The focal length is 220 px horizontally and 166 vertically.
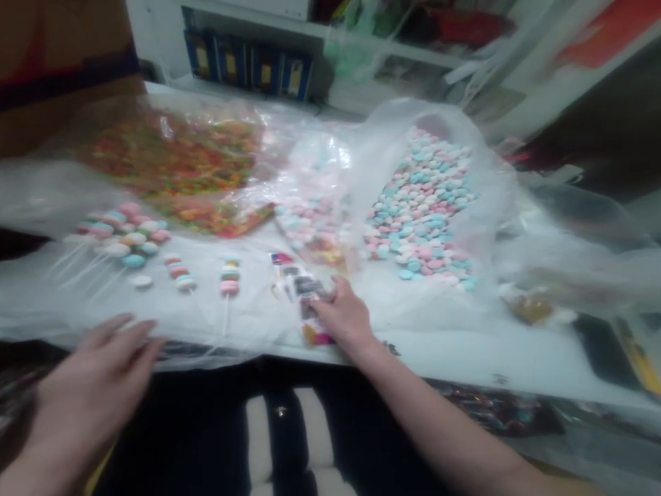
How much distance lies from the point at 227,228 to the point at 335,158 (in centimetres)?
27.4

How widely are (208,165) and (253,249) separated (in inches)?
13.33

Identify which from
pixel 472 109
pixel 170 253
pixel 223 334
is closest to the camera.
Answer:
pixel 223 334

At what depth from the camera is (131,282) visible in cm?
31.1

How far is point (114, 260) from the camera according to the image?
318mm

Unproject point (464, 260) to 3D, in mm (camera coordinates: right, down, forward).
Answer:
(288, 36, 525)

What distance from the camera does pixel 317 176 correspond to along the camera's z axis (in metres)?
0.48

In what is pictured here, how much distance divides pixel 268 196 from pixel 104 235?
0.30m

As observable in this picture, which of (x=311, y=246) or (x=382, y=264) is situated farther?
(x=382, y=264)

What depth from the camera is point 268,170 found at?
1.666 ft

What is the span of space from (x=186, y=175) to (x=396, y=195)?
52.9 centimetres

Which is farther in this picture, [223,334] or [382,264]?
[382,264]

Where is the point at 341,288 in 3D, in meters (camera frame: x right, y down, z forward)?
(0.016, 0.085, 0.354)

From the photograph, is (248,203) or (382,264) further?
(382,264)

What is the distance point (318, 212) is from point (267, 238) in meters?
0.14

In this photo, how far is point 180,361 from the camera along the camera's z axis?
26.6 cm

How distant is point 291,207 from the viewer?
1.534ft

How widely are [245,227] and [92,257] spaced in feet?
0.84

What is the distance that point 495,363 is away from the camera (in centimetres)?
41.3

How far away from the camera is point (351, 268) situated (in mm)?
429

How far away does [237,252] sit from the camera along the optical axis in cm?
40.5

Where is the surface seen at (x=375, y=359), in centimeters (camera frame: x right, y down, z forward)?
(5.6, 18.8, 28.7)

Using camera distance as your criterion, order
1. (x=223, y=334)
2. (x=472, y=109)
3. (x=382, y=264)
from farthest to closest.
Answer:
(x=472, y=109)
(x=382, y=264)
(x=223, y=334)
